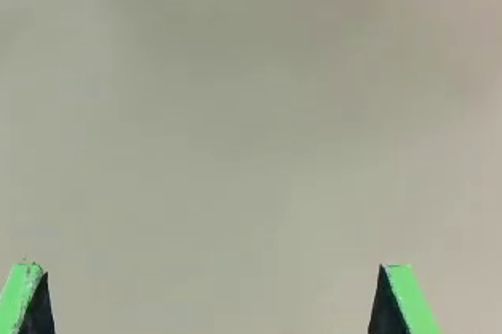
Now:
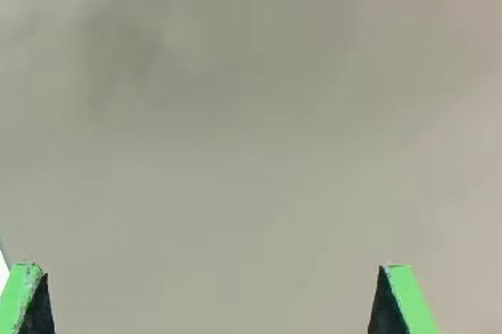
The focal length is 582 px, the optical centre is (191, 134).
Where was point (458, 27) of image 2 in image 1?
[443, 53]
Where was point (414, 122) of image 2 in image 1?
[373, 136]
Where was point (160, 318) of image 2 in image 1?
[69, 269]
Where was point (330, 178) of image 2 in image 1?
[273, 170]
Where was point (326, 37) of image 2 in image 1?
[308, 27]
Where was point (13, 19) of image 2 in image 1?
out of view
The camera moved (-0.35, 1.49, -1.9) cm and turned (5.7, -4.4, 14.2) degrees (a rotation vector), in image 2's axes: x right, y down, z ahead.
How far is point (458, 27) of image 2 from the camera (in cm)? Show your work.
In image 1: (443, 53)
Lens distortion: too large to triangulate
Estimated depth ≈ 47.2 cm
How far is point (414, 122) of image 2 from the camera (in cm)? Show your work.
In image 1: (373, 136)
Lens distortion: too large to triangulate
Estimated depth ≈ 45.1 cm
